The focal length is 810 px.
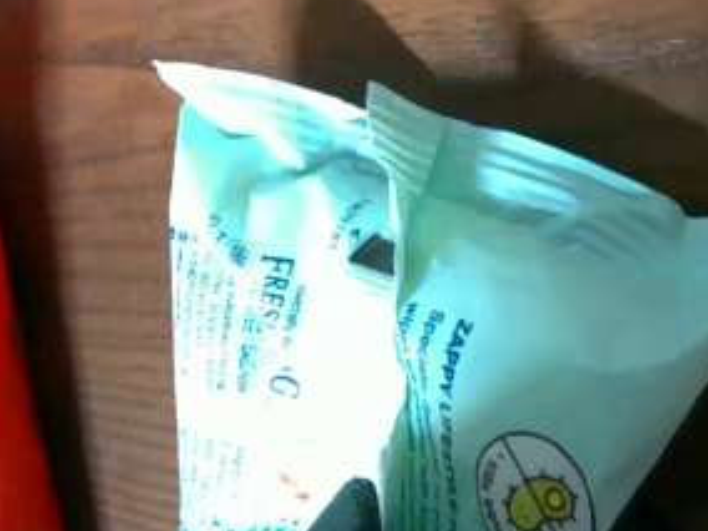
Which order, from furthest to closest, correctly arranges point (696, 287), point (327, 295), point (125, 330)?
point (125, 330), point (327, 295), point (696, 287)

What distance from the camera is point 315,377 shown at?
0.113 metres

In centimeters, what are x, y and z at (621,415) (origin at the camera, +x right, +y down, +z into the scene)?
(2.6, 1.4, 7.6)

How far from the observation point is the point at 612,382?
0.076 metres

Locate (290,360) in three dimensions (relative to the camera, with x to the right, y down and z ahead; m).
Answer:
(-0.008, 0.013, 0.115)

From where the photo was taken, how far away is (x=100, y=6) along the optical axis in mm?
155

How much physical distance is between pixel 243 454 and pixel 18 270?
8.7cm

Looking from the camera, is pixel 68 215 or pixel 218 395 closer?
pixel 218 395

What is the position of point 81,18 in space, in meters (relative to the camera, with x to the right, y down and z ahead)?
(-0.051, -0.047, 0.159)

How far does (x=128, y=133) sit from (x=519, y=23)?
84 mm

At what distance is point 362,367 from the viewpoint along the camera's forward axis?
106 mm

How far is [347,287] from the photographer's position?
0.106 metres

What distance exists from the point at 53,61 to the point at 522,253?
0.120 m

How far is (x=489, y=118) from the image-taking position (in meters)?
0.102

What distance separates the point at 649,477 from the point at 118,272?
10.8 centimetres

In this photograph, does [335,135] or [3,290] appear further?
[3,290]

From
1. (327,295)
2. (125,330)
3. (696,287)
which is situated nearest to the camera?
(696,287)

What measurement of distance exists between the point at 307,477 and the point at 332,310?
0.026m

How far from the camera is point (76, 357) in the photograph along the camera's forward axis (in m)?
0.177

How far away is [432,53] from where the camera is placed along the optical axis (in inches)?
4.21

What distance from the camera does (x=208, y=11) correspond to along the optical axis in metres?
0.136

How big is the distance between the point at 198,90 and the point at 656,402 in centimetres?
8.7

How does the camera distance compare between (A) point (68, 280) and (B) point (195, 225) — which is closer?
(B) point (195, 225)
